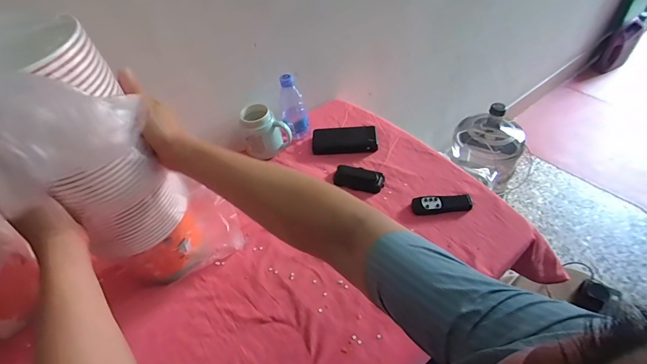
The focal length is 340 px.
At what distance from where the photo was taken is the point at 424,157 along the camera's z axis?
77.9 cm

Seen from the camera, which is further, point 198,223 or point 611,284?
point 611,284

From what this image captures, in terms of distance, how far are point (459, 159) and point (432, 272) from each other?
47.28 inches

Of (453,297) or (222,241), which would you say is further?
(222,241)

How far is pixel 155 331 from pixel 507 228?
2.170ft

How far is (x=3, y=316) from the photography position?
1.859 ft

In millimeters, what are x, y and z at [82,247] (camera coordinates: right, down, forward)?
(-293, 79, 415)

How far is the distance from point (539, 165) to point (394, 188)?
153.5 centimetres

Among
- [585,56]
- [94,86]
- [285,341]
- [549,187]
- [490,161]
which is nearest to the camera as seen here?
[94,86]

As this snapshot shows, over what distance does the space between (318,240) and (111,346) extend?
0.795ft

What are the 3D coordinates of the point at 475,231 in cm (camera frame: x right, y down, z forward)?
(29.1, 9.5, 65.4)

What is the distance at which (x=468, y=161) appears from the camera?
1.39 m

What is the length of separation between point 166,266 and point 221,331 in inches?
5.93

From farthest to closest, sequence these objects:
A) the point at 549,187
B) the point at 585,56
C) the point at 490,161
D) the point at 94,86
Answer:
1. the point at 585,56
2. the point at 549,187
3. the point at 490,161
4. the point at 94,86

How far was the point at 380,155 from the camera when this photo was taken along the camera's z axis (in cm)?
80.8

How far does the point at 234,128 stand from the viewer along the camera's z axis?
79.1 centimetres

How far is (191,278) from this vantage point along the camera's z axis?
638 mm

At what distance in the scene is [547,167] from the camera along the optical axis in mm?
1883

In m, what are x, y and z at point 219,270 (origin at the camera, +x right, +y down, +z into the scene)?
(-0.197, 0.168, 0.646)

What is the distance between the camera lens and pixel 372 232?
14.99 inches

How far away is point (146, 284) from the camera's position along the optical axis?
619 millimetres

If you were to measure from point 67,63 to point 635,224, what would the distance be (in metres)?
2.22

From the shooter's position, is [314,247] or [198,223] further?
[198,223]
